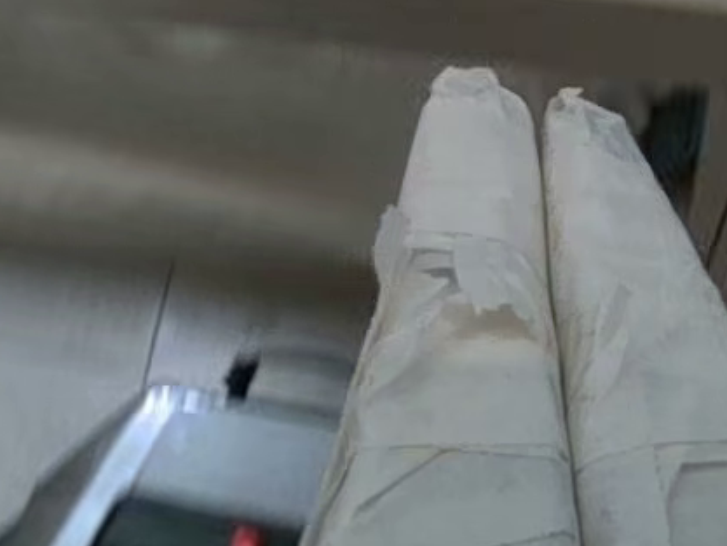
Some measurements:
Which of the two, the spot at [557, 32] or the spot at [361, 150], is further from the camera?

The spot at [361, 150]

The spot at [539, 20] and the spot at [95, 386]: which is further from the camera?

The spot at [95, 386]

What's the range from the camera to the spot at [129, 337]?

~124.3 centimetres

